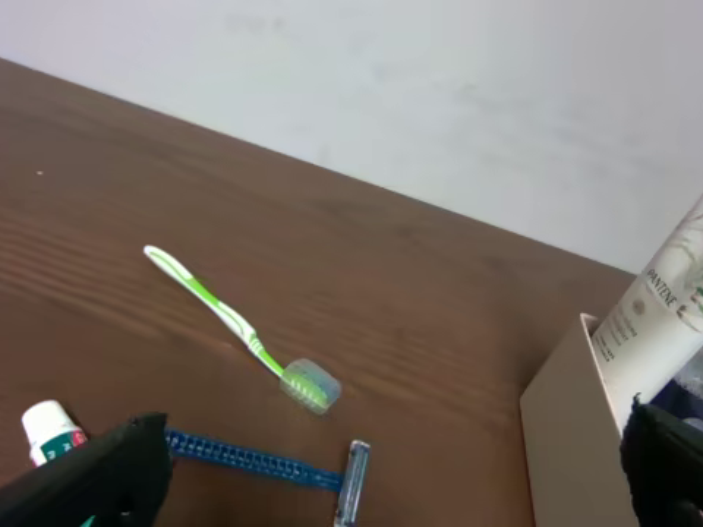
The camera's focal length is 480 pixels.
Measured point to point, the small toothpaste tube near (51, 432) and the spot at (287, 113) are 44 centimetres apart.
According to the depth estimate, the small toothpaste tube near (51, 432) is 23 centimetres from the camera.
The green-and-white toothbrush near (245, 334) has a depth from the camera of 32 centimetres.
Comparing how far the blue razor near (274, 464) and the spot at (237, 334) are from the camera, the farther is the spot at (237, 334).
